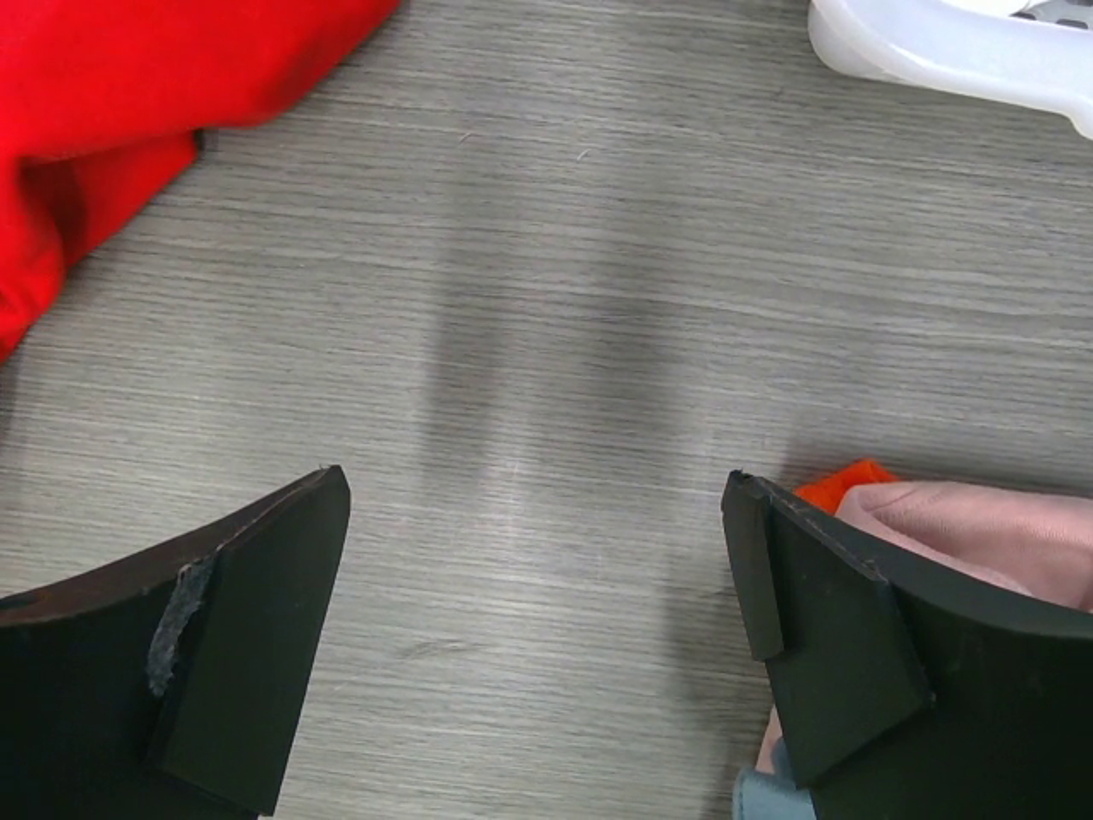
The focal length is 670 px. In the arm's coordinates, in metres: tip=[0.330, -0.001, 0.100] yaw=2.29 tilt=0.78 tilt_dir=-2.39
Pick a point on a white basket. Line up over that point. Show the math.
White basket: pixel (931, 43)
Going straight down, the gripper lands at: (548, 437)
Offset right in the image ≈ 0.071 m
Offset up in the image ≈ 0.085 m
Image right, in the arm's axes = (cos(yaw), sin(yaw)) = (cos(2.29), sin(2.29)) = (-0.659, 0.752)
Image up, in the arm's axes = (-sin(yaw), cos(yaw)) = (-0.752, -0.659)
Move = offset right × image right + offset up × image up = 0.071 × (-0.659, 0.752) + 0.085 × (-0.752, -0.659) = (-0.111, -0.003) m
Goal = tip + move = (0.330, -0.001) + (-0.111, -0.003) = (0.219, -0.004) m
Distance to move = √((-0.111)² + (-0.003)²) = 0.111 m
Already lined up (within 0.02 m)? 0.111 ≥ 0.02, so no
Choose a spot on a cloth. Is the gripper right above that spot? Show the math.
Cloth: pixel (111, 84)
Going straight down, the gripper lands at: (548, 437)
Offset right in the image ≈ -0.109 m
Offset up in the image ≈ 0.098 m
Image right, in the arm's axes = (cos(yaw), sin(yaw)) = (cos(2.29), sin(2.29)) = (-0.659, 0.752)
Image up, in the arm's axes = (-sin(yaw), cos(yaw)) = (-0.752, -0.659)
Move = offset right × image right + offset up × image up = -0.109 × (-0.659, 0.752) + 0.098 × (-0.752, -0.659) = (-0.002, -0.147) m
Goal = tip + move = (0.330, -0.001) + (-0.002, -0.147) = (0.328, -0.148) m
Distance to move = √((-0.002)² + (-0.147)²) = 0.147 m
Lined up (within 0.02 m)? 0.147 ≥ 0.02, so no
